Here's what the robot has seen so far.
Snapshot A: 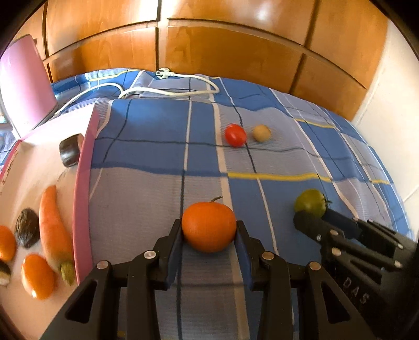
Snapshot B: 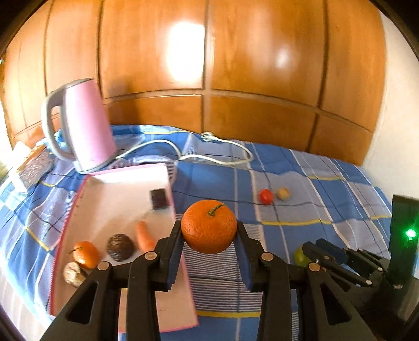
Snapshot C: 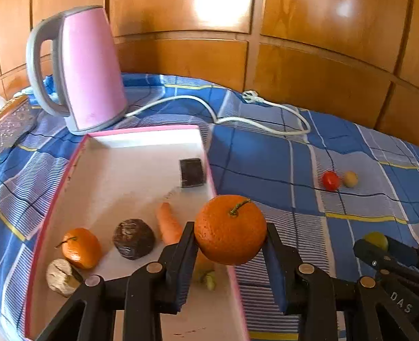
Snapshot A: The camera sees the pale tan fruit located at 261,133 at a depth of 19.7 cm.
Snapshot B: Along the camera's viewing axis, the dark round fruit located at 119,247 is 17.3 cm out.
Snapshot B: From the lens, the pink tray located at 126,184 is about 30.4 cm away.
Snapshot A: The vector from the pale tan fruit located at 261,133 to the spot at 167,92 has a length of 15.4 cm.
